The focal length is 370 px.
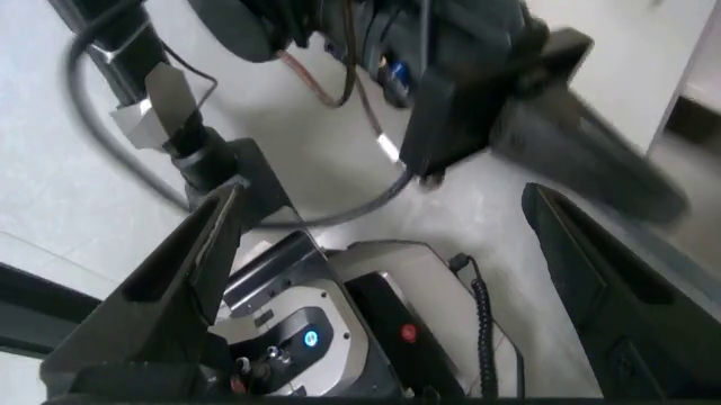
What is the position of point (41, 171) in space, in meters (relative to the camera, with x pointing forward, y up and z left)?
(0.641, 0.053, 0.558)

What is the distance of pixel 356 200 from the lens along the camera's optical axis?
98.5 centimetres

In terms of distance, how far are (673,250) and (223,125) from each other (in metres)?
0.85

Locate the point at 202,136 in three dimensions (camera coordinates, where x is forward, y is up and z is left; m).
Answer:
(0.505, 0.090, 0.216)

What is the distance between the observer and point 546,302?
783 mm

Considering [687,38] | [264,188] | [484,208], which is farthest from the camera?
[484,208]

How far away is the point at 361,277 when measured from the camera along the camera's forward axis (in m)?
0.66

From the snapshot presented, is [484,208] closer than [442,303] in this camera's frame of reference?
No

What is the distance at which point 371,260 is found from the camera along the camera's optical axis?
2.202 ft

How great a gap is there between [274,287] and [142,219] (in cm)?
41.5

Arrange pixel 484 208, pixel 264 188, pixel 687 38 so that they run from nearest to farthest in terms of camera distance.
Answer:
pixel 687 38 → pixel 264 188 → pixel 484 208

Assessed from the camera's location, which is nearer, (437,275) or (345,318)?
(345,318)

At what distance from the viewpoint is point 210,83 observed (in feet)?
2.15

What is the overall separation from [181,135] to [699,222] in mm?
849

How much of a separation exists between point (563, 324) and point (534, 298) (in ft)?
0.24

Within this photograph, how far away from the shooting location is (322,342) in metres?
0.41

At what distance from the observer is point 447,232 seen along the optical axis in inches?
38.00

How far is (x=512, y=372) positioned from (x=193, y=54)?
0.71m

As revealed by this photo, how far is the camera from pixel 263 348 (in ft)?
1.40

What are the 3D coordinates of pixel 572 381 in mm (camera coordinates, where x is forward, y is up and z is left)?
(694, -343, -406)

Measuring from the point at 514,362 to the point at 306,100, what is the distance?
0.59 m

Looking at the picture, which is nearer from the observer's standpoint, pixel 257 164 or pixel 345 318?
pixel 345 318

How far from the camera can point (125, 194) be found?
672 mm
